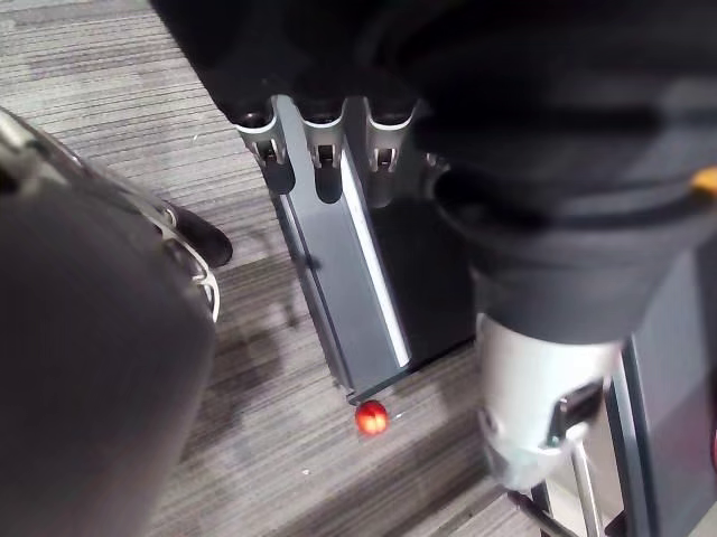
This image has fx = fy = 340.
Input: What is the depth value of the spot at (120,68)?
Output: 51.8 cm
Input: Please tell me the depth of the spot at (285,369) as seen from the camera.
Output: 62.0 cm
Input: What's the camera's distance to the spot at (489,421)?
Output: 10.5 cm
Input: Find the depth of the spot at (652,273).
Output: 6.6 cm
Input: Estimate how far from the lens the spot at (156,72) is.
Output: 53.5 cm
Input: Tell me the distance between the camera and the spot at (541,464).
Output: 10.3 cm
